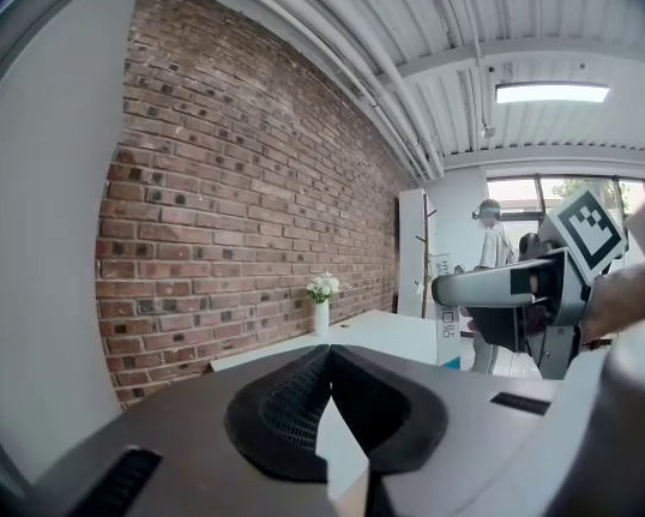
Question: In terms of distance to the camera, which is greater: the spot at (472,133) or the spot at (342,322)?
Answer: the spot at (472,133)

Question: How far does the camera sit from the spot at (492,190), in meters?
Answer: ~2.499 m

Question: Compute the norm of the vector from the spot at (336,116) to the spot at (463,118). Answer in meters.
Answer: ~1.978 m

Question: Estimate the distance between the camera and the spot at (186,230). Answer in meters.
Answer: ~0.550 m

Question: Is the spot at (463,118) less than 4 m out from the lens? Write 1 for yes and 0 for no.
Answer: 1

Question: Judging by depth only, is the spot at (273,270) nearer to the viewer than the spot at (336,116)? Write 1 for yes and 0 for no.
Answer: 1

